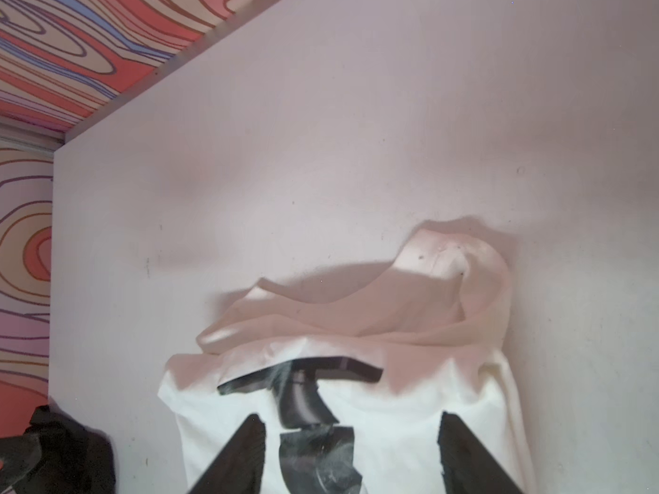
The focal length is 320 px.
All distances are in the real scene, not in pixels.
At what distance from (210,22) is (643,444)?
471 millimetres

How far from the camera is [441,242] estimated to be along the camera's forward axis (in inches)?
7.34

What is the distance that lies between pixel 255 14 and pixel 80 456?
535 millimetres

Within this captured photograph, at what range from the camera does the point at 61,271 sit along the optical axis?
54.2 centimetres

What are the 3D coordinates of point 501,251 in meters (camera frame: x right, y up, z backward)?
(0.096, -0.003, -0.170)

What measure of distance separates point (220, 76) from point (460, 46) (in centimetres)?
23.8

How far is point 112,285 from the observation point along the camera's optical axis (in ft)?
1.427

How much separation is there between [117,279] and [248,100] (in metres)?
0.287

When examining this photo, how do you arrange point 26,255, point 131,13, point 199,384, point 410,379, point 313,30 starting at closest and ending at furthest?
point 410,379
point 199,384
point 313,30
point 131,13
point 26,255

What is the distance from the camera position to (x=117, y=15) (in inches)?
14.00

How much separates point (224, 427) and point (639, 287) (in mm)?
260

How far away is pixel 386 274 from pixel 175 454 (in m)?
0.296

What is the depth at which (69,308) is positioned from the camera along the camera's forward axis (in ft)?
1.682

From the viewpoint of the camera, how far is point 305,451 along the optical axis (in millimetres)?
199

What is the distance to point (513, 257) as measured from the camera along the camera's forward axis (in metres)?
0.167

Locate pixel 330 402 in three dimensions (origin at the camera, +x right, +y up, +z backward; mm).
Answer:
(1, -83, -180)

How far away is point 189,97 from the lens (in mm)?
358

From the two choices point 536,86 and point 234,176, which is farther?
point 234,176

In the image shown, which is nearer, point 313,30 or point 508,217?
point 508,217

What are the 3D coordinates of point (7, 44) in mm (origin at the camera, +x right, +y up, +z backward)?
(-376, 223, -401)

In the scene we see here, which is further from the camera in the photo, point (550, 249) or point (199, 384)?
point (199, 384)

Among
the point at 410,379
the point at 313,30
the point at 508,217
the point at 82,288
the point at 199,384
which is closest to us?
the point at 410,379

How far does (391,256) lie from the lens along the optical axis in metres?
0.208
